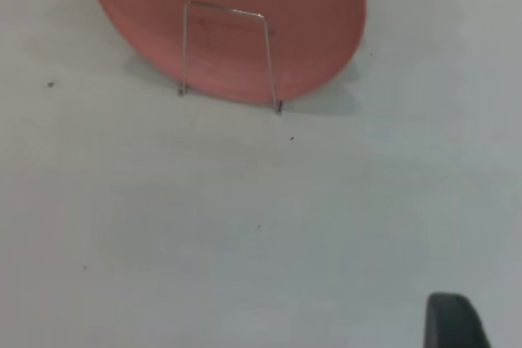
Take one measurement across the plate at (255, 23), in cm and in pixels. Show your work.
Actual size ~ 19.9 cm
Edges: (113, 23), (364, 23)
Size in pixels = 364 - 113 = 251 px
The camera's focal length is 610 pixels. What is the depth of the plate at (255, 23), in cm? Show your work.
Distance = focal length * actual size / size in pixels = 610 * 19.9 / 251 = 48.4 cm
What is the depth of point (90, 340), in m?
0.420
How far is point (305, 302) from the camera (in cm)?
44.7
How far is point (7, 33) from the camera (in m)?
0.546
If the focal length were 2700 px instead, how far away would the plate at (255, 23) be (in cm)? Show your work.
Distance = focal length * actual size / size in pixels = 2700 * 19.9 / 251 = 214.1 cm
